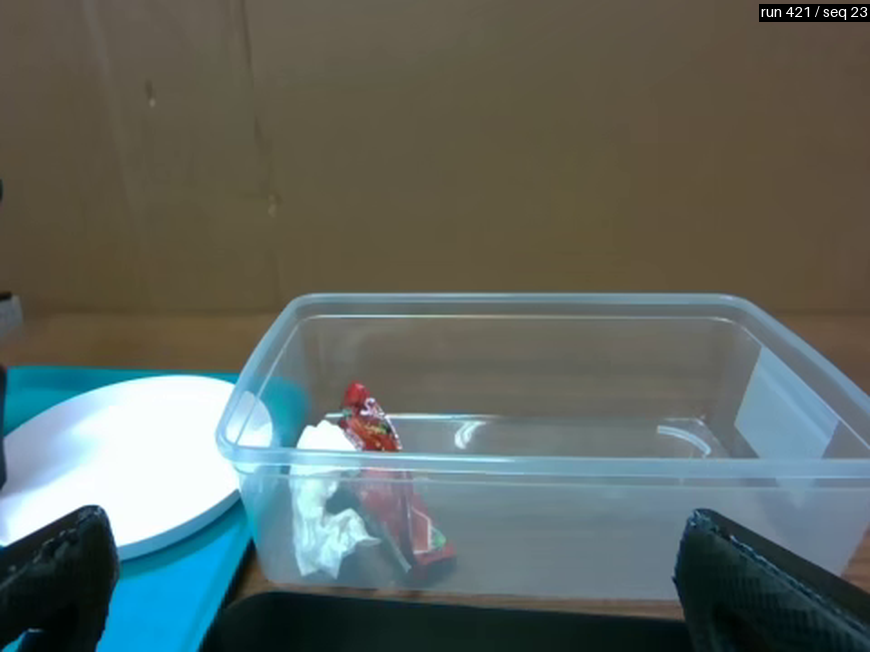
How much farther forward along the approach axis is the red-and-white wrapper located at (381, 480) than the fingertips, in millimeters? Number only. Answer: 137
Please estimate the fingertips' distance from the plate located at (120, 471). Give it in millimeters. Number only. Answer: 356
